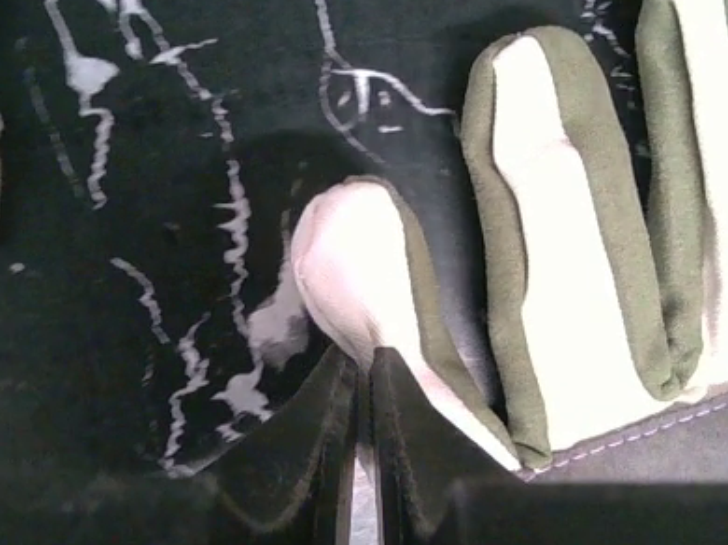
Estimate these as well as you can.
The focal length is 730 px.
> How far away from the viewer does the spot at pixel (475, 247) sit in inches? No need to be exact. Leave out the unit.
6
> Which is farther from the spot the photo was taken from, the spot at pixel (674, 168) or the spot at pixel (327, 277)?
spot at pixel (674, 168)
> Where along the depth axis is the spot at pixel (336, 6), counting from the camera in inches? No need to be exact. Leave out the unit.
6
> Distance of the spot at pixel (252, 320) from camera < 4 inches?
No
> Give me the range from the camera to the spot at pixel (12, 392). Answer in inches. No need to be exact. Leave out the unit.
6
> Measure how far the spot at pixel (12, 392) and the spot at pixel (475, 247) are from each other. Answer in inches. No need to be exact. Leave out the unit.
4
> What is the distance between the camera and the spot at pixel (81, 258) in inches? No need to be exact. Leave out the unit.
6
